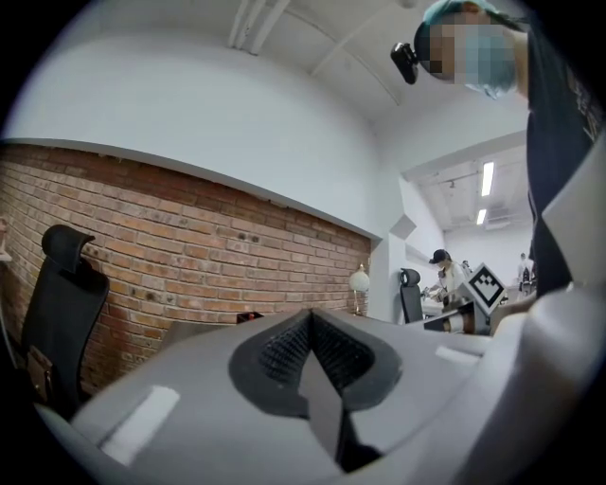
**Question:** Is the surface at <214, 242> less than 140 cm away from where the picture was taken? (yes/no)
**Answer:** yes

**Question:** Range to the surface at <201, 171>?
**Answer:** 51.3 cm

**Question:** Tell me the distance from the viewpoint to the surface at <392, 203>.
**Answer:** 118.9 cm

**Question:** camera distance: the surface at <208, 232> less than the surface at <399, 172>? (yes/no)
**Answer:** yes

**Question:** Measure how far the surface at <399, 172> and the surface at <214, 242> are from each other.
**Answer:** 167.9 cm

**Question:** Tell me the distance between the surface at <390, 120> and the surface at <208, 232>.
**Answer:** 235.4 cm

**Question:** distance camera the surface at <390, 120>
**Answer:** 137.5 cm

